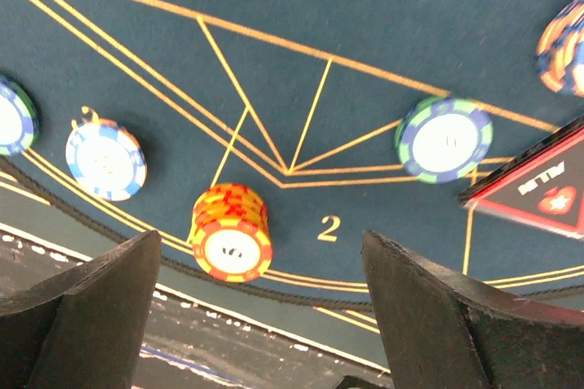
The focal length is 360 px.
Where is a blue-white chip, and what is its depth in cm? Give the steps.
Pixel: (104, 157)
Edge pixels: (66, 156), (146, 168)
Apparent size = √((146 − 66)² + (168 − 156)²) = 81 px
Real size ≈ 4.1 cm
Depth = focal length × real size ÷ apparent size = 360 × 4.1 ÷ 81 = 18.2 cm
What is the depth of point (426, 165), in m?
0.167
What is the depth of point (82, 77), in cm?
17.3
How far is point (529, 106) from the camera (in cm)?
16.0
